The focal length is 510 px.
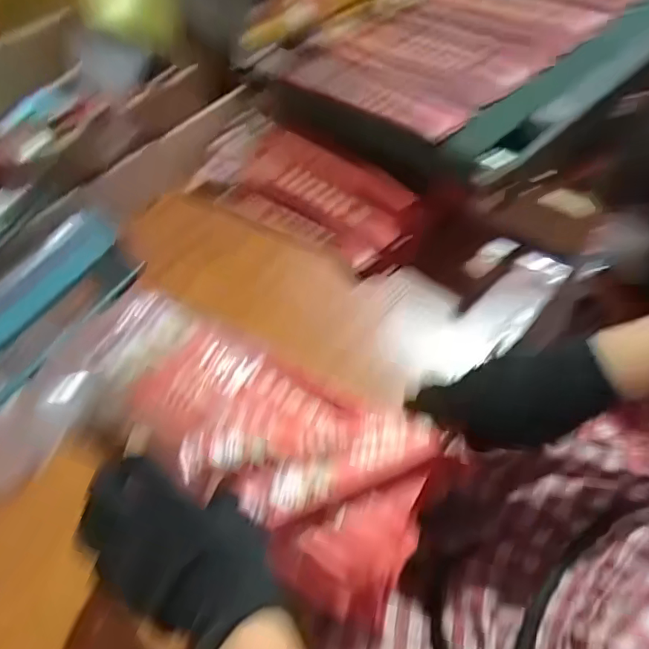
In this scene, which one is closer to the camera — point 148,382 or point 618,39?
point 148,382

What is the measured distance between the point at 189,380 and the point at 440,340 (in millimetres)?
264

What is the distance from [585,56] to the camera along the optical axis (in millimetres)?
618

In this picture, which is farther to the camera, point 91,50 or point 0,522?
point 91,50

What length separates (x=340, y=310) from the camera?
0.579 m

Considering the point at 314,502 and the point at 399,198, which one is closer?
the point at 314,502

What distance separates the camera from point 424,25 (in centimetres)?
71.5

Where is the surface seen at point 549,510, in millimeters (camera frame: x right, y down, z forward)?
(185, 153, 417)

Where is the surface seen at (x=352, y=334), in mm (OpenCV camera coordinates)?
(32, 12, 570)

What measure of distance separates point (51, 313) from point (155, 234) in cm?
19.1

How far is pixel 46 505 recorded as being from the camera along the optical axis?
456 mm

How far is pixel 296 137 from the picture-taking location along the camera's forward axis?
2.146 feet

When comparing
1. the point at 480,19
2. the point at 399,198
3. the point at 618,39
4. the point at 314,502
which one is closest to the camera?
the point at 314,502

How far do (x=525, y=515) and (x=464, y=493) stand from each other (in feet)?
0.169

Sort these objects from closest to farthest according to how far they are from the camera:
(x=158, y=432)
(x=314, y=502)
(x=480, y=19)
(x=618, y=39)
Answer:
(x=314, y=502) → (x=158, y=432) → (x=618, y=39) → (x=480, y=19)

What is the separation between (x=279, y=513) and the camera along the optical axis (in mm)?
351

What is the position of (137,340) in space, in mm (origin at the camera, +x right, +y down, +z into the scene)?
(-171, 15, 472)

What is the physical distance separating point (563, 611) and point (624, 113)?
767 millimetres

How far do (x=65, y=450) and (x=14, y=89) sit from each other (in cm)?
93.5

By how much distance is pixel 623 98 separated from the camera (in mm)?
771

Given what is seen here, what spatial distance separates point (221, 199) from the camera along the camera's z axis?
680 millimetres

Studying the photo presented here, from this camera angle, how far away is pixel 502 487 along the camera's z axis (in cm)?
43.5

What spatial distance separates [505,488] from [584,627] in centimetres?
12.3
